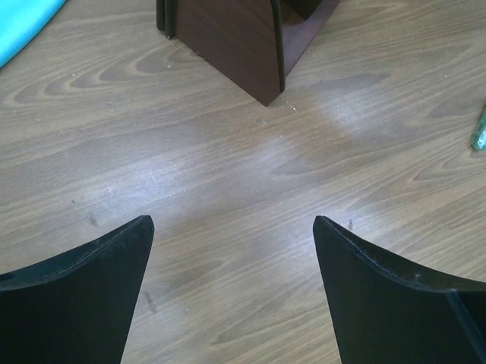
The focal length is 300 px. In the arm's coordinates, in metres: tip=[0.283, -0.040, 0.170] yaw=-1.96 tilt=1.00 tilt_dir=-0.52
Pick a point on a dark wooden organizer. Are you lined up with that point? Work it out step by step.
Dark wooden organizer: at (254, 39)
Spot straight below the gripper: (206, 221)
Offset right in the image ≈ 0.027 m
Offset up in the image ≈ 0.141 m
Image right, in the arm's axes = (cos(yaw), sin(yaw)) = (cos(-1.96), sin(-1.96)) = (-0.379, -0.925)
Image up, in the arm's axes = (-sin(yaw), cos(yaw)) = (0.925, -0.379)
Move = offset right × image right + offset up × image up = 0.027 × (-0.379, -0.925) + 0.141 × (0.925, -0.379) = (0.120, -0.078) m
Goal = tip + move = (0.283, -0.040) + (0.120, -0.078) = (0.403, -0.118) m
Length of the move = √(0.120² + (-0.078)²) = 0.143 m
Lined up (within 0.02 m)? 0.143 ≥ 0.02, so no
